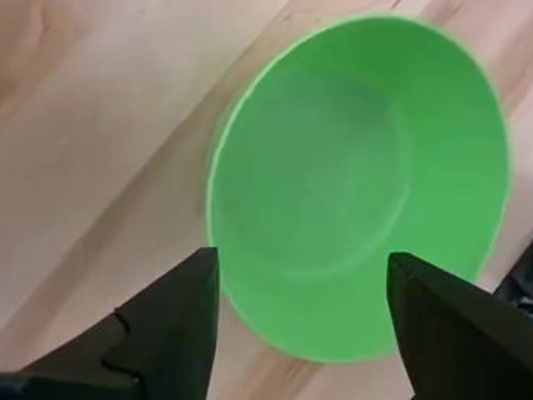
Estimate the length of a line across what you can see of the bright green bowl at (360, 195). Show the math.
Physical size ≈ 12.4 cm
Opposite edges: (230, 296), (482, 73)
Size in the image = sqrt((482 - 230)^2 + (296 - 73)^2) = 337 px
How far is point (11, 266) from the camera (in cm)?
17.3
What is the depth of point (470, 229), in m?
0.206
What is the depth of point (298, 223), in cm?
21.0
